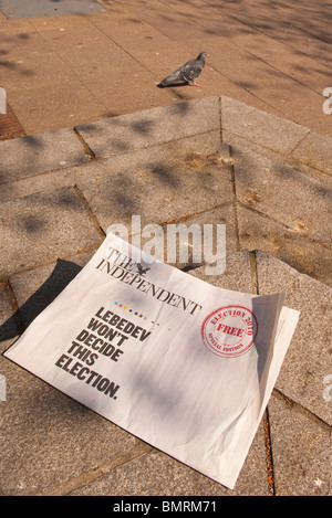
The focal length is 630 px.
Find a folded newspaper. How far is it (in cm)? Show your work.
Pixel: (162, 356)
Opposite edges: (47, 309), (268, 398)
Span in pixels = √((268 - 47)² + (398 - 309)²) = 238 px
Real span ≈ 29.2 cm
Depth = focal length × real span / span in pixels = 630 × 29.2 / 238 = 77.3 cm
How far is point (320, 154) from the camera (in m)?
1.22
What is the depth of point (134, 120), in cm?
125.4
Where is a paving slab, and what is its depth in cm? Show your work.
Pixel: (161, 189)
Opposite edges: (87, 201), (230, 176)
Span in pixels = √((230 - 87)² + (201 - 176)²) = 145 px
Real span ≈ 24.0 cm
Depth = focal length × real span / span in pixels = 630 × 24.0 / 145 = 104.3 cm
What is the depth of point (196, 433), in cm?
71.5
